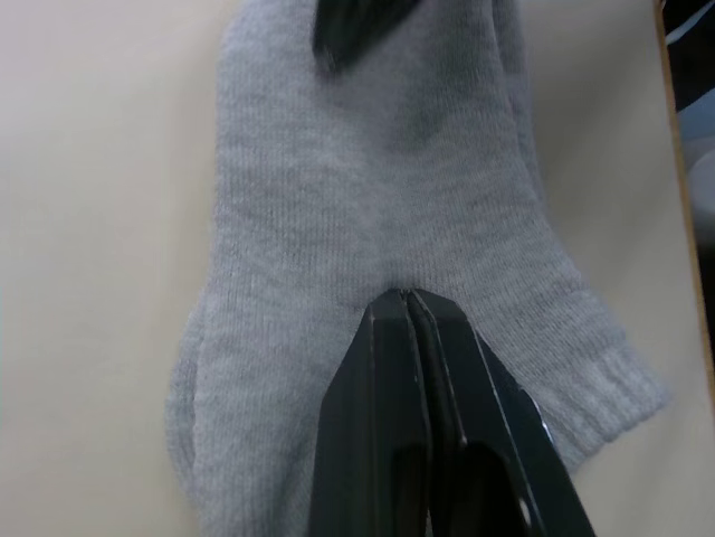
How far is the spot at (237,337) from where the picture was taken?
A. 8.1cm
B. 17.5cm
A
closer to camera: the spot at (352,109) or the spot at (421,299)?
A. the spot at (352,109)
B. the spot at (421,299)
B
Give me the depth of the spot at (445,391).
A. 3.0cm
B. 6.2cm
B
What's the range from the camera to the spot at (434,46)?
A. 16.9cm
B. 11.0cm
B
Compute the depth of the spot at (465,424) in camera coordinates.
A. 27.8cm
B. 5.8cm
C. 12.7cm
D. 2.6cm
B
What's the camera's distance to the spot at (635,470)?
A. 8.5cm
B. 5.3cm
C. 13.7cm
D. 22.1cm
A
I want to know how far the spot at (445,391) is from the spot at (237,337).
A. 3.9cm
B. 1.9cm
A
